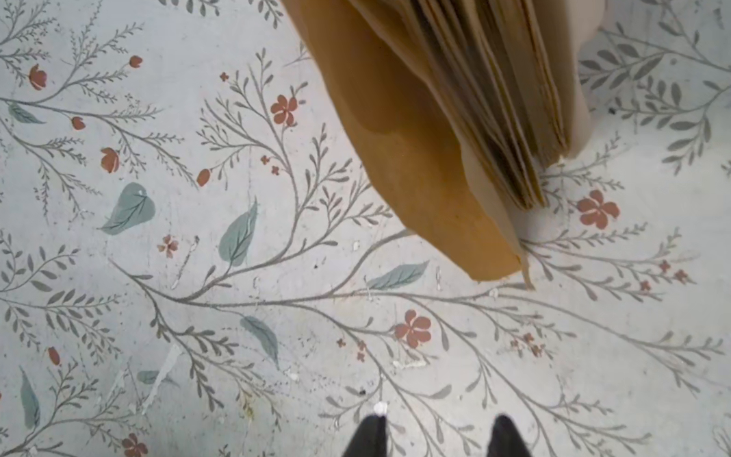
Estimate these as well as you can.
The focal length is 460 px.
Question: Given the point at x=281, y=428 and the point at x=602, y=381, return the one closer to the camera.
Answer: the point at x=602, y=381

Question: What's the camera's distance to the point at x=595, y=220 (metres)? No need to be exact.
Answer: 0.17 meters

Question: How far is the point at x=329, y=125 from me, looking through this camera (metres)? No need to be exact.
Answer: 0.20 meters

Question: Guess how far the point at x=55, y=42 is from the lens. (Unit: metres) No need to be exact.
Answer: 0.25 meters

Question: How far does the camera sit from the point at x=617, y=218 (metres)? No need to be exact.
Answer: 0.17 meters

